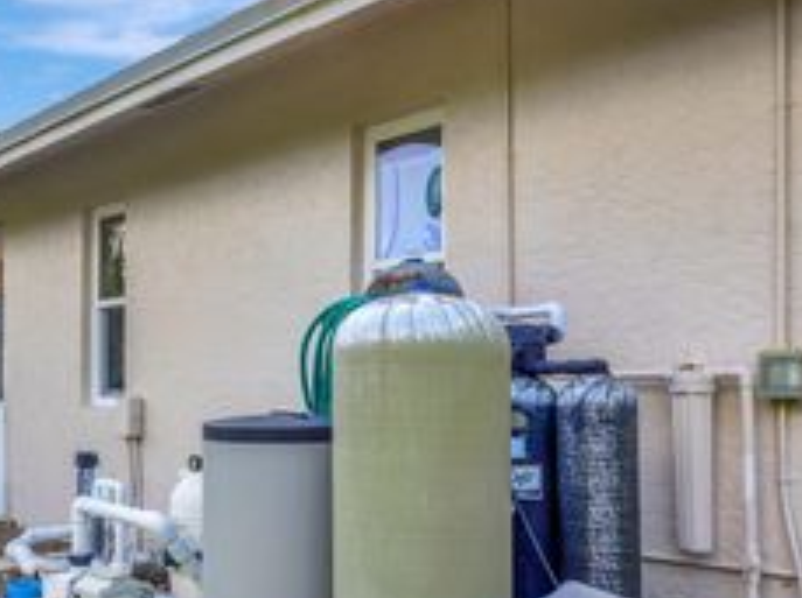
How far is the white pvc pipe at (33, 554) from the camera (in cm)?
394.1
